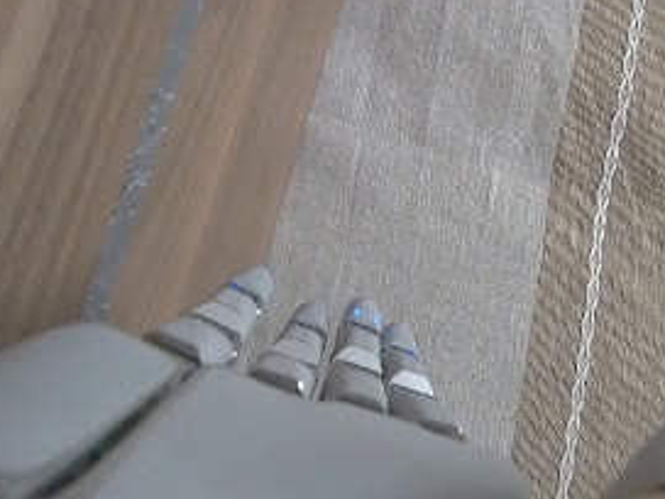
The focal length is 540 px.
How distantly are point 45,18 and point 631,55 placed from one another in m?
0.494

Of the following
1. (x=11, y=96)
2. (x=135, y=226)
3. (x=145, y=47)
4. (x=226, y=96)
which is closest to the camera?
(x=11, y=96)

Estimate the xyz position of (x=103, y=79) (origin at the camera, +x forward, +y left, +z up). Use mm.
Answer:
(207, 74, 53)

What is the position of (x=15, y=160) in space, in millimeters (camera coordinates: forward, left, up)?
(177, 86, 23)

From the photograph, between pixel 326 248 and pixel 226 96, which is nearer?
pixel 226 96

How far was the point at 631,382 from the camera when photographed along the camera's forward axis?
0.458 meters

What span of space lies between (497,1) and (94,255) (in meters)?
0.434

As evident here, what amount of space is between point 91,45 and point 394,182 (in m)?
0.334

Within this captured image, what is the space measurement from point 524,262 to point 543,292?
3.1 cm

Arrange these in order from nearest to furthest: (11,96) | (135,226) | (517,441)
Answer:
(11,96)
(135,226)
(517,441)

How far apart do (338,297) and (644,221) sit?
0.297 m

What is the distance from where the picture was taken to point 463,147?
49.9 centimetres

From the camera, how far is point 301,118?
492 mm

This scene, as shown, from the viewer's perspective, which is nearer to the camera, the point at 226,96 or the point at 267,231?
the point at 226,96

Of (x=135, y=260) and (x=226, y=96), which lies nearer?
(x=135, y=260)

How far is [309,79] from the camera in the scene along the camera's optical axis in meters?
0.480

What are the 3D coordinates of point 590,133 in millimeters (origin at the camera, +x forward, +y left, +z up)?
(485, -248, 103)

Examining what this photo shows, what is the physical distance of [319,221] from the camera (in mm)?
504

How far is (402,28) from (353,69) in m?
0.060

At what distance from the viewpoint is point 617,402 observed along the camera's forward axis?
45.7cm

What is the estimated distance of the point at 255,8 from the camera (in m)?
0.325

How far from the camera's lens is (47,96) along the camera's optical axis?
0.183 m

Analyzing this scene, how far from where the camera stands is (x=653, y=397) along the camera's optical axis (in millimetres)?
454
